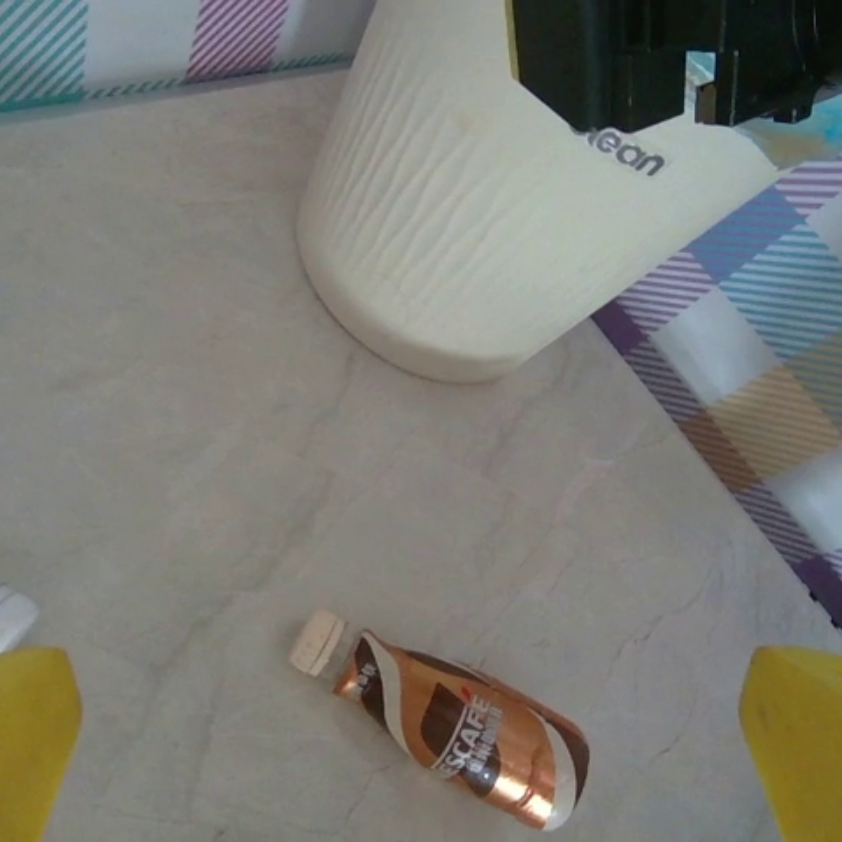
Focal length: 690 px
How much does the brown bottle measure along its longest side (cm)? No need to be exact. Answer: roughly 16 centimeters
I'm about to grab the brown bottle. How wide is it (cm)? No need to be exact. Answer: roughly 5 centimeters
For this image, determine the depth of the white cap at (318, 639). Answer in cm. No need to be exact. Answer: roughly 35 centimeters
